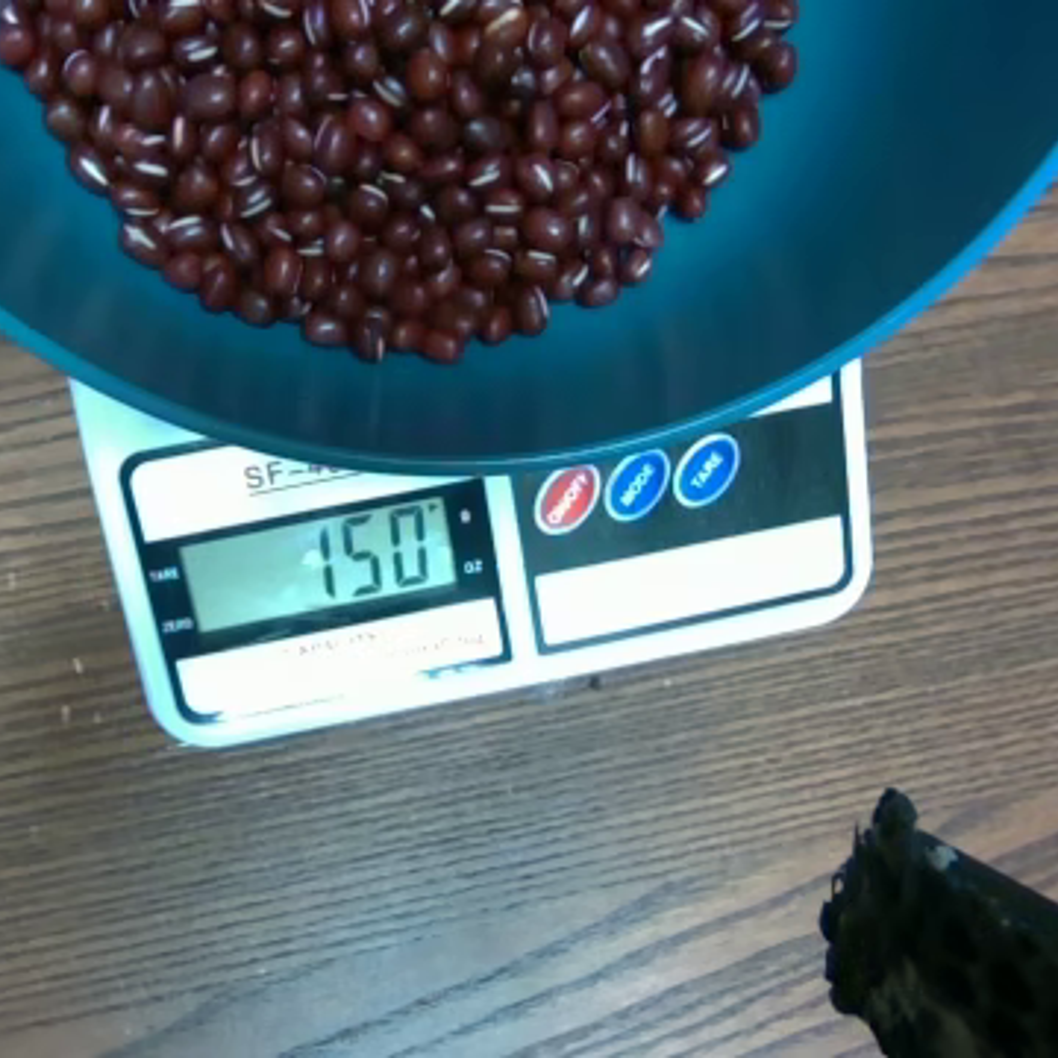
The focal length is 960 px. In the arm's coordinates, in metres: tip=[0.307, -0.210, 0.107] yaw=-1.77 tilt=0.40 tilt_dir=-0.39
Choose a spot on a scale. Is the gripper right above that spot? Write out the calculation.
Scale: at (342, 598)
Where the gripper would land: (365, 666)
Offset right in the image: about -0.005 m
Offset up in the image: about 0.014 m
Image right, in the arm's axes = (cos(yaw), sin(yaw)) = (cos(-1.77), sin(-1.77)) = (-0.198, -0.980)
Image up, in the arm's axes = (-sin(yaw), cos(yaw)) = (0.980, -0.198)
Move = offset right * image right + offset up * image up = -0.005 * (-0.198, -0.980) + 0.014 * (0.980, -0.198) = (0.015, 0.002) m
Goal = tip + move = (0.307, -0.210) + (0.015, 0.002) = (0.322, -0.208) m
Length of the move = sqrt(0.015^2 + 0.002^2) = 0.015 m
Lined up (within 0.02 m)? 0.015 < 0.02, so yes
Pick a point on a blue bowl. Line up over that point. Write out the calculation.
Blue bowl: at (930, 119)
Where the gripper would land: (365, 666)
Offset right in the image: about 0.072 m
Offset up in the image: about 0.087 m
Image right, in the arm's axes = (cos(yaw), sin(yaw)) = (cos(-1.77), sin(-1.77)) = (-0.198, -0.980)
Image up, in the arm's axes = (-sin(yaw), cos(yaw)) = (0.980, -0.198)
Move = offset right * image right + offset up * image up = 0.072 * (-0.198, -0.980) + 0.087 * (0.980, -0.198) = (0.071, -0.088) m
Goal = tip + move = (0.307, -0.210) + (0.071, -0.088) = (0.378, -0.298) m
Length of the move = sqrt(0.071^2 + (-0.088)^2) = 0.113 m
Already lined up (within 0.02 m)? 0.113 >= 0.02, so no
